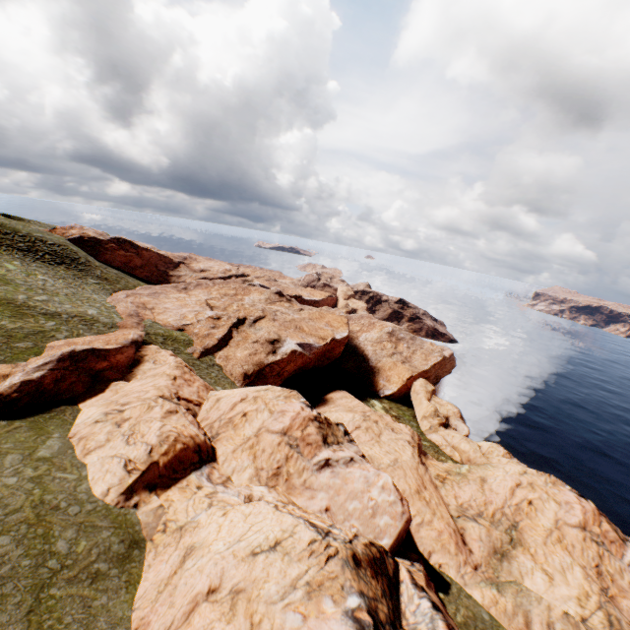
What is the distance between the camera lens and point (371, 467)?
2278 cm

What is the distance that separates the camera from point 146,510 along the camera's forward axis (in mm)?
16719

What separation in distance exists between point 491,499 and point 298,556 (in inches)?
940

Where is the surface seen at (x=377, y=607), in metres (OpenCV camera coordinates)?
(2.26, 10.58, 11.38)

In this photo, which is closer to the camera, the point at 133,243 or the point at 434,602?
the point at 434,602

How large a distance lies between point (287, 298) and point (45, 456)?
54.8m

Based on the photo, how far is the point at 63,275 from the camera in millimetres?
46500

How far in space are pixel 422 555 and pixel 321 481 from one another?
952cm

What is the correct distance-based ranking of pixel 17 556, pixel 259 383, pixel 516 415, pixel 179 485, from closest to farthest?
pixel 17 556 < pixel 179 485 < pixel 259 383 < pixel 516 415

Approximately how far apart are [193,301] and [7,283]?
899 inches

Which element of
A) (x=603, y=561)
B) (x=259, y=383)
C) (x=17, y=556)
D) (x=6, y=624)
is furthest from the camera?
(x=259, y=383)

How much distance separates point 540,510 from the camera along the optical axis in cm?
2667

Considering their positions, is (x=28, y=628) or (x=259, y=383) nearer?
(x=28, y=628)

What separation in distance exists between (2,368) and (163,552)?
61.5ft

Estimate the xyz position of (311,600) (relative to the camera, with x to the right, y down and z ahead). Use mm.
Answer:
(-117, 9745, 10734)

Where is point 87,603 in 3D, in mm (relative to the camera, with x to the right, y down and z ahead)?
(-8845, 11214, 12227)

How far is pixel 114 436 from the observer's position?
20.4m

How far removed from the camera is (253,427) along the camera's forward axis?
2427cm

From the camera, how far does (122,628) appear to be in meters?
12.0

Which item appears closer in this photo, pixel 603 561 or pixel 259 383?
pixel 603 561

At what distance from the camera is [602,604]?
69.0 feet

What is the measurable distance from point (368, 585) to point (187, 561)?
7.47 metres

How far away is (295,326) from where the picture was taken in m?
53.8
